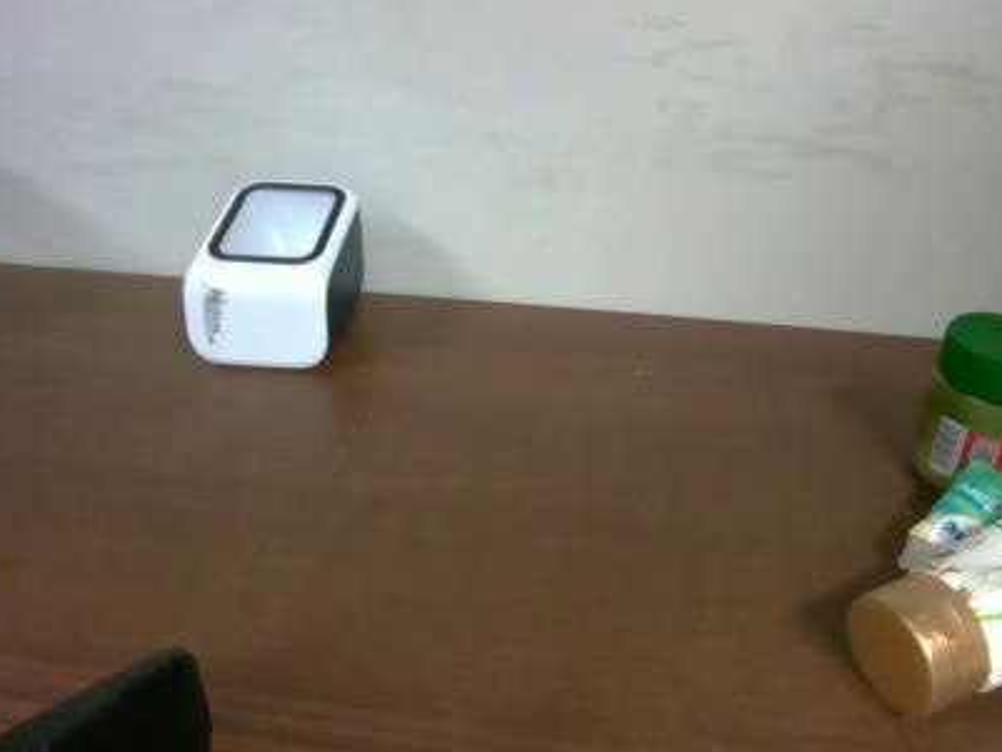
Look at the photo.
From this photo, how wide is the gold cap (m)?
0.048
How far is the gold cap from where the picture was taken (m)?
0.284
